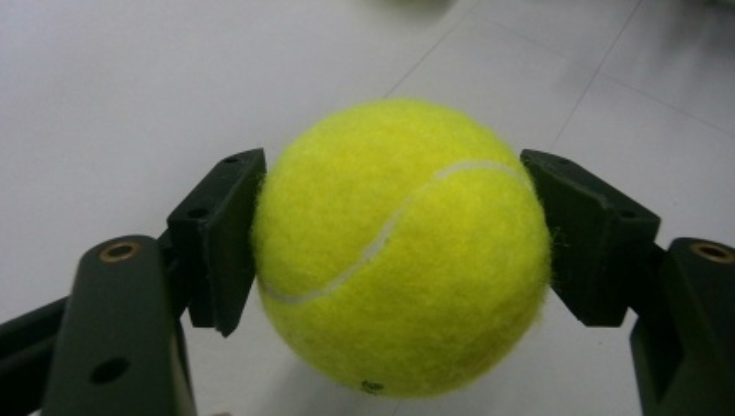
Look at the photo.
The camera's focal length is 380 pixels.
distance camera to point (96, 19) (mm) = 233
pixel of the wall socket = wall socket not found
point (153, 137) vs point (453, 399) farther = point (153, 137)
